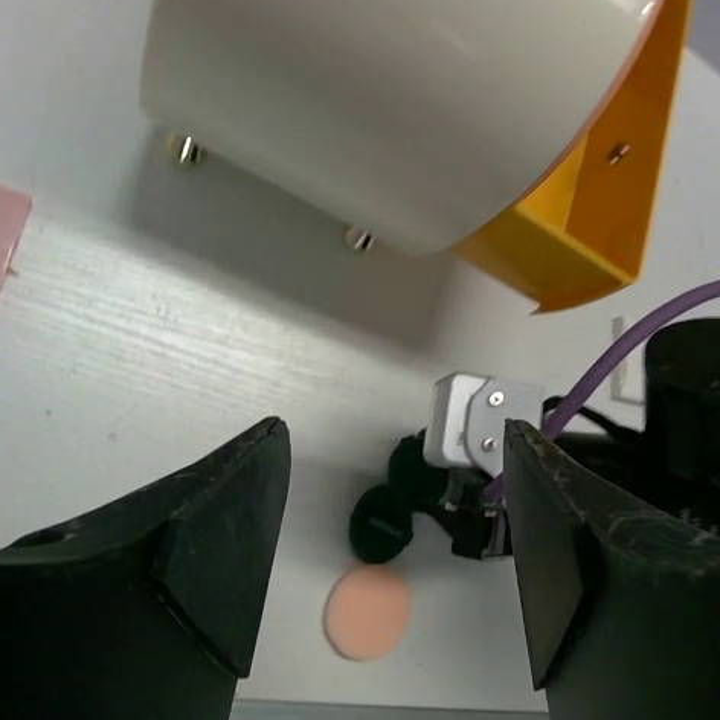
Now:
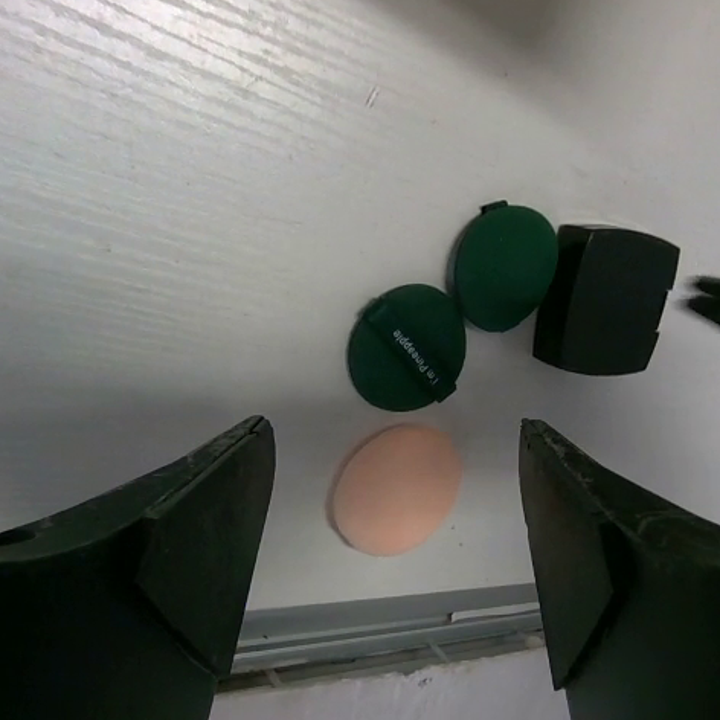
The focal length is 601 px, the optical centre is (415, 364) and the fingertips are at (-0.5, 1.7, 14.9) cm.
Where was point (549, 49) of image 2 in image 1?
[432, 350]
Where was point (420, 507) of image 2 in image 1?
[385, 626]
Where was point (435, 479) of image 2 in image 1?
[394, 607]
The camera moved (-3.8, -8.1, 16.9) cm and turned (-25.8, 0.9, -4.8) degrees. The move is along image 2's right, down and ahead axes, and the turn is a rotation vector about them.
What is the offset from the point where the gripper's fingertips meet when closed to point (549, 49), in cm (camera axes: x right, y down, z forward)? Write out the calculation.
In image 1: (432, 350)
Lens distortion: small
With the camera's turn undone = (432, 350) rotated by (25.8, -0.9, 4.8) degrees = (438, 58)
Disparity in x = 438 - 549 = -111 px
Pixels from centre = 438 - 415 = 23 px
Depth = (focal length × move right - pixels from centre × move ahead) / disparity = (601 × (-3.8) - 23 × 16.9) / (-111) = (-2283.8 - 388.7) / (-111) = -2672.5 / (-111) = 24.1 cm
Right of the camera ≈ 5.4 cm
Down from the camera ≈ -12.8 cm
From the fingertips = (right, down, depth) - fingertips = (5.4, -12.8, 24.1) - (-0.5, 1.7, 14.9) = (5.9, -14.5, 9.2) cm
Between the fingers? no
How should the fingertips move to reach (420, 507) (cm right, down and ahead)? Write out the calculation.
In image 1: (385, 626)
Lens distortion: small
With the camera's turn undone = (385, 626) rotated by (25.8, -0.9, 4.8) degrees = (369, 337)
Disparity in y = 337 - 507 = -170 px
Pixels from centre = 337 - 364 = -27 px
Depth = (focal length × move down - pixels from centre × move ahead) / disparity = (601 × (-8.1) - (-27) × 16.9) / (-170) = (-4868.1 - (-456.3)) / (-170) = -4411.8 / (-170) = 26.0 cm
Right of the camera = (x - centre x) × depth / focal length = (420 - 415) × 26.0 / 601 = 0.2 cm
Down from the camera = (y - centre y) × depth / focal length = (507 - 364) × 26.0 / 601 = 6.2 cm
From the fingertips = (right, down, depth) - fingertips = (0.2, 6.2, 26.0) - (-0.5, 1.7, 14.9) = (0.7, 4.5, 11.1) cm
Between the fingers? no
